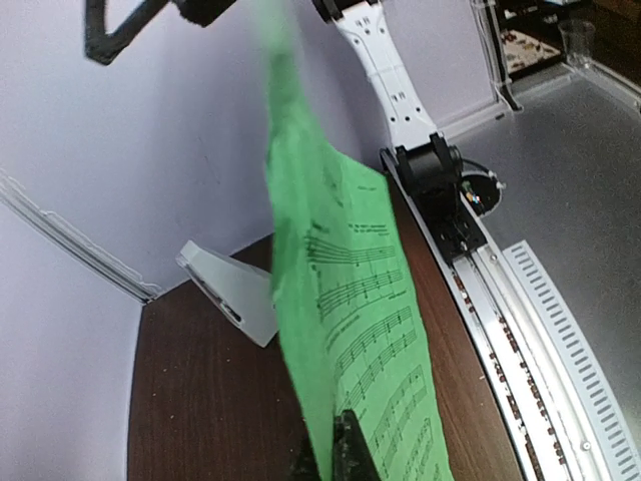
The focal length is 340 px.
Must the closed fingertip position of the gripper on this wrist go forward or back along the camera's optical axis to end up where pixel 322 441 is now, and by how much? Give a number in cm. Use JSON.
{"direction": "back", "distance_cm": 2.1}

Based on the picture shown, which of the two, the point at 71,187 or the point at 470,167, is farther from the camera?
the point at 71,187

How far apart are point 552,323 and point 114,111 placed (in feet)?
2.519

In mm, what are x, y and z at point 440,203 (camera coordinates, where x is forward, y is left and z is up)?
(474, -162, 69)

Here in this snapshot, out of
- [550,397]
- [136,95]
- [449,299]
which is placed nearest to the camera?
[550,397]

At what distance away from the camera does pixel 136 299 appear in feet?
2.710

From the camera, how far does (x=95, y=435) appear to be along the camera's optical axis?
52.1 cm

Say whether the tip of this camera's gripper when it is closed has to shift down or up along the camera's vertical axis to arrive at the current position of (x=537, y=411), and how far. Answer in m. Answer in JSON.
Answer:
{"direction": "down", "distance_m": 0.128}

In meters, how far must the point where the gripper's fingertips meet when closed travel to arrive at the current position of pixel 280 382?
0.428

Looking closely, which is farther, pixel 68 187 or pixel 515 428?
pixel 68 187

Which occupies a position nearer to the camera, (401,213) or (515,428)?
(515,428)

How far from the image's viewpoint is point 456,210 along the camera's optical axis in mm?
487

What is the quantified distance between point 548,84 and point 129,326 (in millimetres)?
1151

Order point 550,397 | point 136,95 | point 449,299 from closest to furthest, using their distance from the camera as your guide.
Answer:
point 550,397
point 449,299
point 136,95

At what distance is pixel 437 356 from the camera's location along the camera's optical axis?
0.402 meters

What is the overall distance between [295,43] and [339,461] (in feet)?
1.869

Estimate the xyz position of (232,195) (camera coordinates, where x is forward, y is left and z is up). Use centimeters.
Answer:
(69.4, 20.7, 11.8)

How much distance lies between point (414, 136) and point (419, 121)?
0.066 ft

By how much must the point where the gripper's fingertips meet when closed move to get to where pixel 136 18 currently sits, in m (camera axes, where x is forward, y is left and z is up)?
(0.032, 0.100, 0.172)

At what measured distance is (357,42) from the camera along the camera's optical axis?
0.349 m

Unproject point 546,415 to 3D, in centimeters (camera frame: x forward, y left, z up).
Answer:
(29.7, -24.6, -18.6)

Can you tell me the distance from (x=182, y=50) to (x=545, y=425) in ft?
2.402

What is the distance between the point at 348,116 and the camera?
1.953ft

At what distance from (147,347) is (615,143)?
104.6cm

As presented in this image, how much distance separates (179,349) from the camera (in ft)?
2.091

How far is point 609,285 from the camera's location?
32.7cm

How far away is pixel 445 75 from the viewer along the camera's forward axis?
0.561 meters
